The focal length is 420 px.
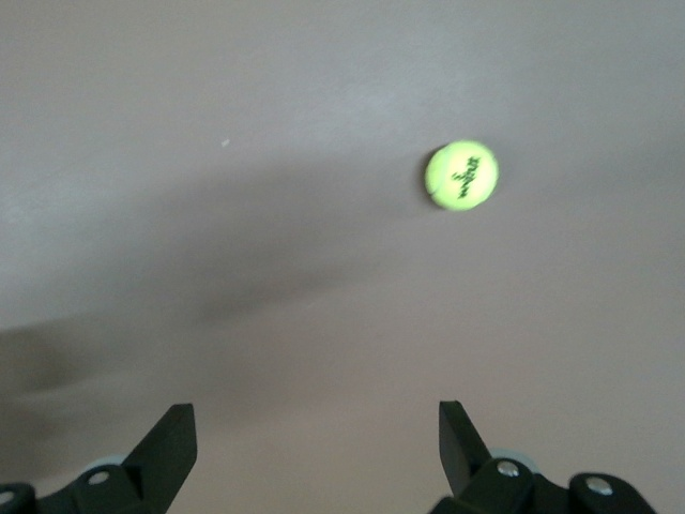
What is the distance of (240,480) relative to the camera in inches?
21.17

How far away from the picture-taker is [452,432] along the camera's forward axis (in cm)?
12.9

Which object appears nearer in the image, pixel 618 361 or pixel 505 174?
pixel 505 174

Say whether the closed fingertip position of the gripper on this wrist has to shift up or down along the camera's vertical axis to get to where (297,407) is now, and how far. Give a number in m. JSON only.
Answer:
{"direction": "down", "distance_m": 0.125}

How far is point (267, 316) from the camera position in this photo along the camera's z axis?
482 mm

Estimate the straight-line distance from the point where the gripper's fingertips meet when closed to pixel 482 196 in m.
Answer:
0.302

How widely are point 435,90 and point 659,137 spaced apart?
259 millimetres

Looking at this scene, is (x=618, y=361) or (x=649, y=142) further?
(x=618, y=361)

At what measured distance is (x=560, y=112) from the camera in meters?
0.441

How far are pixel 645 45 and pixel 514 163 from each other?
0.175 m

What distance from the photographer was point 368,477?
0.548 metres

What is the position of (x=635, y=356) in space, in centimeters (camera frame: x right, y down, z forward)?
(37.2, 12.5, 52.5)

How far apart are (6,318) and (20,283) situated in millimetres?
48

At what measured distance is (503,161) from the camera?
451mm

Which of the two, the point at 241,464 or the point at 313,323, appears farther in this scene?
the point at 241,464

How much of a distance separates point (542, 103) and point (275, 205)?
0.305 metres

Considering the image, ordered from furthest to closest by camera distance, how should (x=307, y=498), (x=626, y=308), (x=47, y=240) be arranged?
1. (x=307, y=498)
2. (x=626, y=308)
3. (x=47, y=240)

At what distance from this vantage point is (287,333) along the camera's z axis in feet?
1.604

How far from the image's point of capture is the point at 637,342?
0.519 meters

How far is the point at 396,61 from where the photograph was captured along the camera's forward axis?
41.9 centimetres

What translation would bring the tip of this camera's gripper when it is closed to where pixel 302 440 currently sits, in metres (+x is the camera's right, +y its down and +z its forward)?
(-0.044, 0.173, 0.364)

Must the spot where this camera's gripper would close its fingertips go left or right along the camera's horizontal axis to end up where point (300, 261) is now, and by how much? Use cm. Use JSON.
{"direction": "left", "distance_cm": 3.9}

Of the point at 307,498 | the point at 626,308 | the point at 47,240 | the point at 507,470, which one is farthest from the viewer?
the point at 307,498

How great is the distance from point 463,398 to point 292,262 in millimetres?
279

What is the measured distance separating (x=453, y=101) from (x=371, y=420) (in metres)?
0.390

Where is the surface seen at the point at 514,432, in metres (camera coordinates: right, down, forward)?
(0.224, 0.229, 0.544)

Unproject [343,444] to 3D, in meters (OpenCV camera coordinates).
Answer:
(-0.002, 0.241, 0.533)
